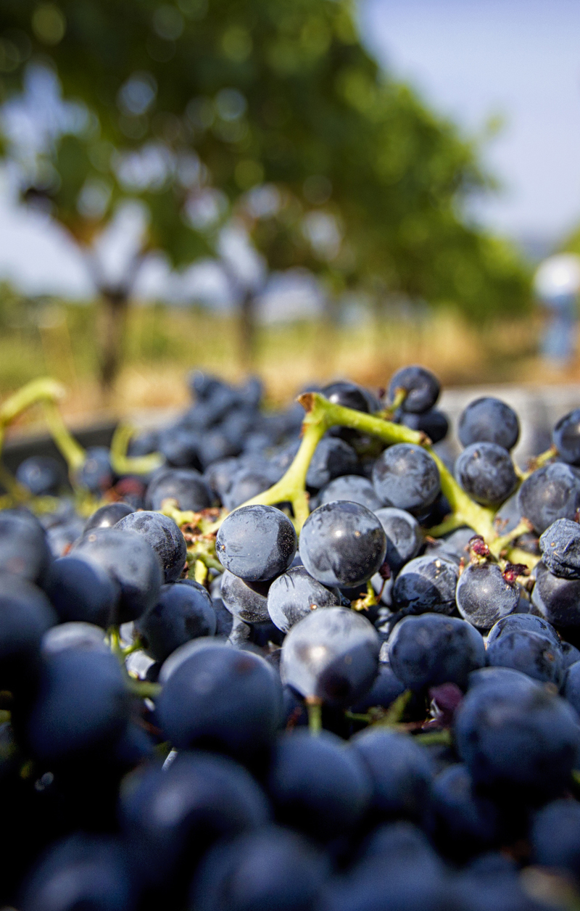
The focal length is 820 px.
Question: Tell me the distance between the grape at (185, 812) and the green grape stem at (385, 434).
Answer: 84 millimetres.

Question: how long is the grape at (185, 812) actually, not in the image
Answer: 14 millimetres.

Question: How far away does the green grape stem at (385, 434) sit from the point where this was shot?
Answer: 148 millimetres.

